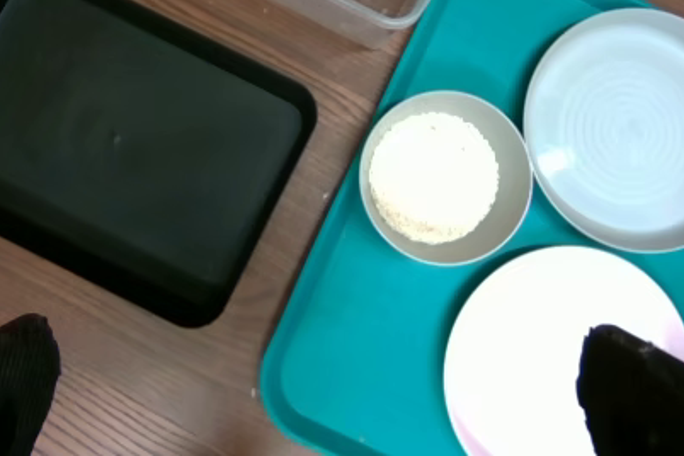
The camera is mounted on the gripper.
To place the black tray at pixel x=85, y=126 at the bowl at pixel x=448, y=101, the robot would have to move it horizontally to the right in the image.
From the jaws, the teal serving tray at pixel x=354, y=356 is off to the right as seen in the photo.
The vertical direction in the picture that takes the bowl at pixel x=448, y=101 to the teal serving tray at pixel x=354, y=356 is down.
